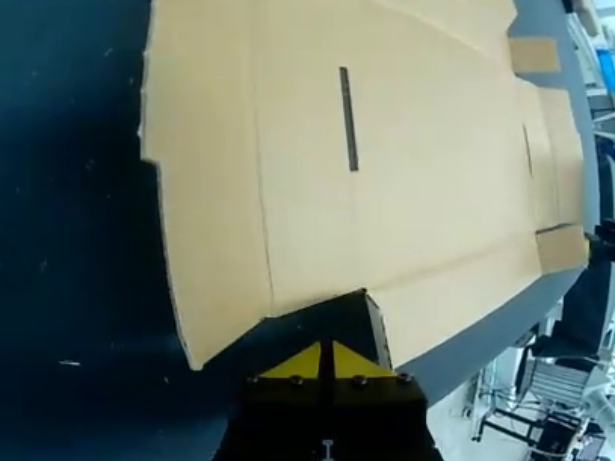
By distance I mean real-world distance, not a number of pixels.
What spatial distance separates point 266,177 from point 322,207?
0.079 ft

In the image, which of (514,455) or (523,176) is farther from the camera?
(514,455)

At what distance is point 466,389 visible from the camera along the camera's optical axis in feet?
4.984

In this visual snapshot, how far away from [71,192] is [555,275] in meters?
0.400

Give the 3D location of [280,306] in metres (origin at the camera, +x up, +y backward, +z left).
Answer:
(-0.026, -0.109, 0.010)

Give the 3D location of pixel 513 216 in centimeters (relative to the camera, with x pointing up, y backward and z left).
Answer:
(1.1, -20.1, -15.1)

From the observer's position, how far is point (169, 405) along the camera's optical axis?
0.290 feet

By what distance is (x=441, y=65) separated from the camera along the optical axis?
0.154 metres

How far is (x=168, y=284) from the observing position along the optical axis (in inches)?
3.53

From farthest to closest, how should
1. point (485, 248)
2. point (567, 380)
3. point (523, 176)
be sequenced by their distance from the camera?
point (567, 380), point (523, 176), point (485, 248)

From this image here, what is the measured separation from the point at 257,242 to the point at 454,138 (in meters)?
0.125

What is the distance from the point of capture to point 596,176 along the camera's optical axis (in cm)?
45.0

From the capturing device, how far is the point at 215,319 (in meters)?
0.097

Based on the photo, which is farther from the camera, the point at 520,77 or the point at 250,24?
the point at 520,77

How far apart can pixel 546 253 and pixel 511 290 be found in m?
0.068

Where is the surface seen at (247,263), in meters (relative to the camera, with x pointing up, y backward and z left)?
(-0.011, -0.103, 0.020)

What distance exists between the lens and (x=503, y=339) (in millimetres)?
203

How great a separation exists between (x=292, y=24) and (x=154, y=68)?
2.22 inches

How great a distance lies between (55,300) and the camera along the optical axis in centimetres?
7.1

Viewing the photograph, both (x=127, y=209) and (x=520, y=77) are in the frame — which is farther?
(x=520, y=77)

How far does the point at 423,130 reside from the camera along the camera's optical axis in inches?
5.70

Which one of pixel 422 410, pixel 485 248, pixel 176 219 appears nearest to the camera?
pixel 422 410
